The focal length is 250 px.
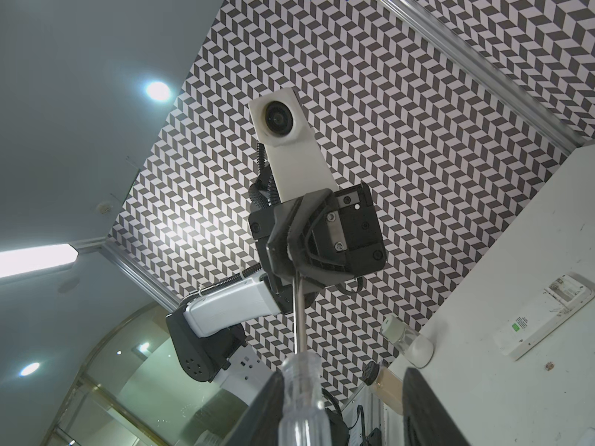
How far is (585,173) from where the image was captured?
0.361 meters

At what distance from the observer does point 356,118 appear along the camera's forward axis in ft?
2.131

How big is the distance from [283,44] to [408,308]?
0.757 metres

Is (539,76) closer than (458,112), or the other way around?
(539,76)

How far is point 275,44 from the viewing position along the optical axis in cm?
69.2

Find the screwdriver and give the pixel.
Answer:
(297, 309)

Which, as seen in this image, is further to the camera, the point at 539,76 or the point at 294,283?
the point at 539,76

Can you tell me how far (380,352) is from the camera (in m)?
0.708

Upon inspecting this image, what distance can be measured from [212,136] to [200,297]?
511 mm

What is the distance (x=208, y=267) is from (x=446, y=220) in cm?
73.2

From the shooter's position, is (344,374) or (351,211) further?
(344,374)

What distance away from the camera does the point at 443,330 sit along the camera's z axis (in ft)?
1.620

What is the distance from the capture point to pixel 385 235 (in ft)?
2.178

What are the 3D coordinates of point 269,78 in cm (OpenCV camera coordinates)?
(-6.5, -36.4, 70.8)

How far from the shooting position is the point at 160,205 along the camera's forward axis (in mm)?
871

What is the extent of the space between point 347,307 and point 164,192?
2.163 ft

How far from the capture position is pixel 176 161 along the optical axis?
2.728ft

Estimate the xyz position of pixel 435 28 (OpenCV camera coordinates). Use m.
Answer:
(0.327, -0.430, 0.557)
